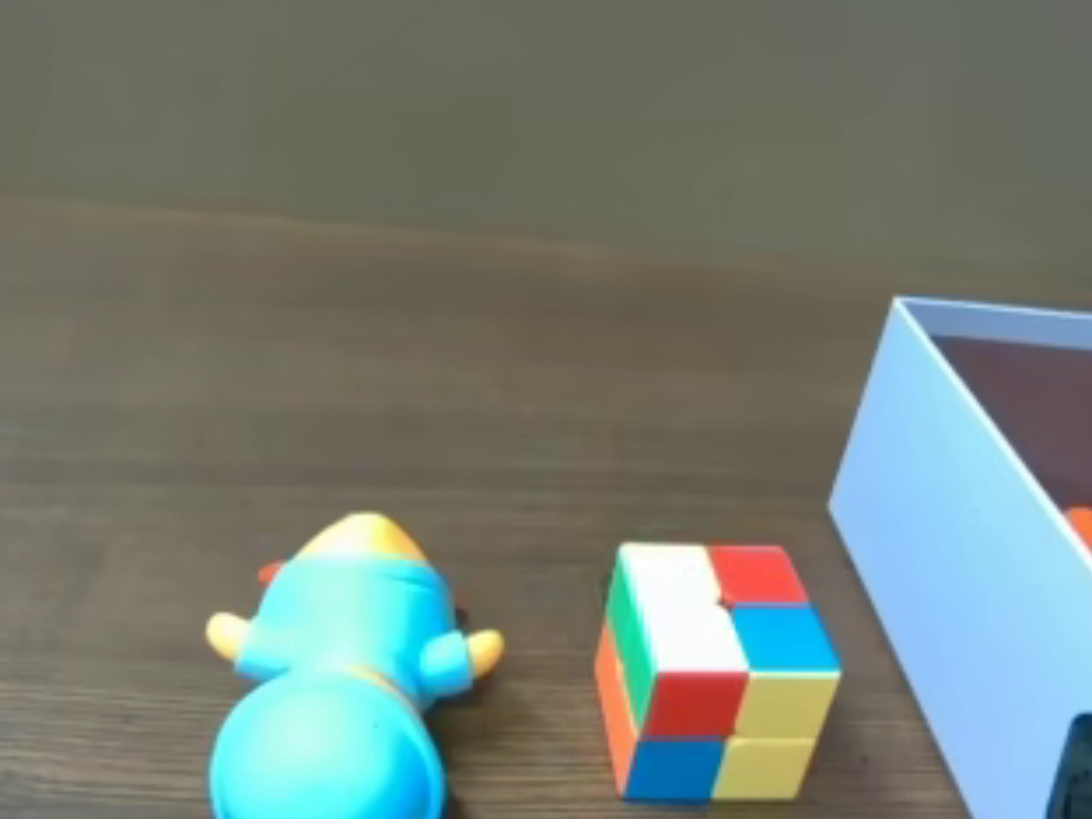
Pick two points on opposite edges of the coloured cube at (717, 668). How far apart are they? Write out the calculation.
Physical size ≈ 6.7 cm
Opposite edges: (717, 547), (717, 799)
Apparent size = 799 - 547 = 252 px
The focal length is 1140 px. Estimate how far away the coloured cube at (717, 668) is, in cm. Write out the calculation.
Distance = focal length * physical size / apparent size = 1140 * 6.7 / 252 = 30.3 cm
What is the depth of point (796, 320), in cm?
57.4
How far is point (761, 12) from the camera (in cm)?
57.7
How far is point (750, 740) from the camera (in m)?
0.293
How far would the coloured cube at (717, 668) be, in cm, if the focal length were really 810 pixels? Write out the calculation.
Distance = focal length * physical size / apparent size = 810 * 6.7 / 252 = 21.5 cm
